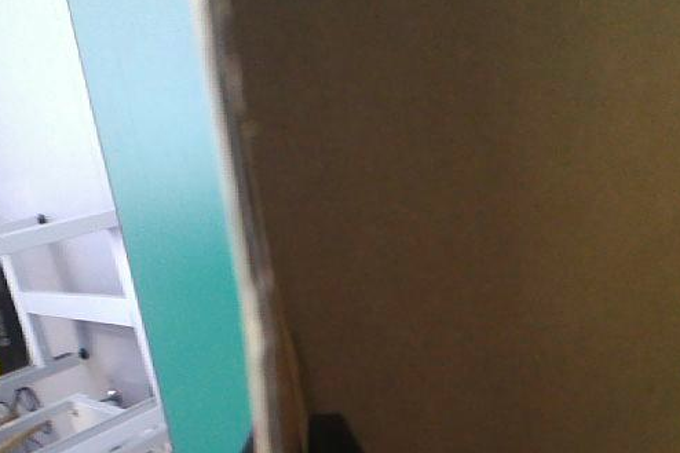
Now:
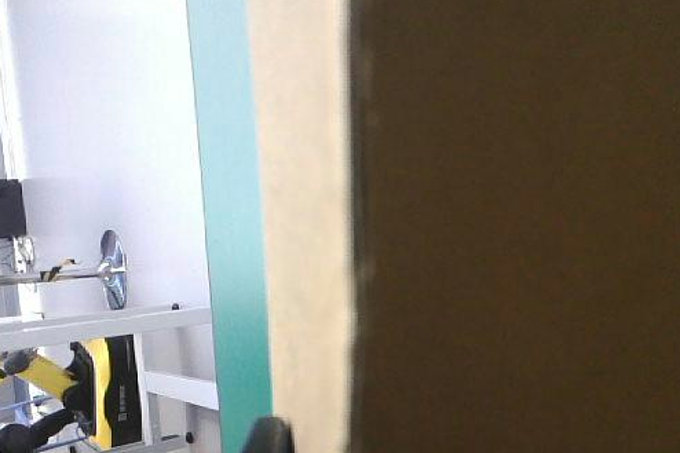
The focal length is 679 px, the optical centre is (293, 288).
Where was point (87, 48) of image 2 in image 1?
out of view
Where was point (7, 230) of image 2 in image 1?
out of view
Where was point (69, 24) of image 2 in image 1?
out of view
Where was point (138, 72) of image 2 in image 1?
out of view
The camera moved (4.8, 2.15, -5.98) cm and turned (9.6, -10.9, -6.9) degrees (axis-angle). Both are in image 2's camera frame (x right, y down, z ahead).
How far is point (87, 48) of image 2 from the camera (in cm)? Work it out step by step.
Match in image 1: out of view, so can't triangulate
Depth ≈ 283.7 cm
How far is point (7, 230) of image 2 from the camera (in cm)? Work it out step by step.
Match in image 1: out of view, so can't triangulate
Depth ≈ 377.9 cm
